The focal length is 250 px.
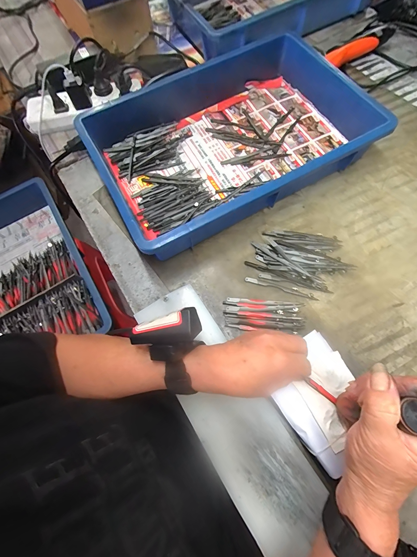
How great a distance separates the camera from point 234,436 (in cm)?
30.3

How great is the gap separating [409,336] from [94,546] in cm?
40.3

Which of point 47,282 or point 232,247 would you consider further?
point 47,282

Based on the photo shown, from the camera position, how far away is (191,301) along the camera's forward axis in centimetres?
36.2

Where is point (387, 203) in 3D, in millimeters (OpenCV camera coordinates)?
(297, -124, 419)

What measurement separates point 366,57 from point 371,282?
0.509 metres

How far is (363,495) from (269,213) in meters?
0.357

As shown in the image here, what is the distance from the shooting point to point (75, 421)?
0.215m

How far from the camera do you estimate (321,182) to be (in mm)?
437

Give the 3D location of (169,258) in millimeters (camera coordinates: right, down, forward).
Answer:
(-61, -31, 394)

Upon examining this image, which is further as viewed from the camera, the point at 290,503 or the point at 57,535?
the point at 290,503

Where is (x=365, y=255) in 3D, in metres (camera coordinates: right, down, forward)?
(0.243, -0.036, 0.390)

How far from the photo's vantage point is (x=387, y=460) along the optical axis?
17.7 centimetres

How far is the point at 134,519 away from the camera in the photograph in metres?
0.189

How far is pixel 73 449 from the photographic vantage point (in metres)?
0.192

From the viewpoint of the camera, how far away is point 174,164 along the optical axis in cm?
45.3

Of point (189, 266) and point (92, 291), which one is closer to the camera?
point (189, 266)

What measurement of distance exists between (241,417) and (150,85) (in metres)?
0.528

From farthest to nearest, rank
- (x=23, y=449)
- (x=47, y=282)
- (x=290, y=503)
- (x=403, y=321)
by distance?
(x=47, y=282), (x=403, y=321), (x=290, y=503), (x=23, y=449)

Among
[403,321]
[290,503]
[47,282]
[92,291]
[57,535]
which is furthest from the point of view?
[47,282]

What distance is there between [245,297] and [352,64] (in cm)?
56.3

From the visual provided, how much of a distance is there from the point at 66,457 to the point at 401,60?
85.8cm

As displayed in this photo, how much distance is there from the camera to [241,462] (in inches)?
11.60
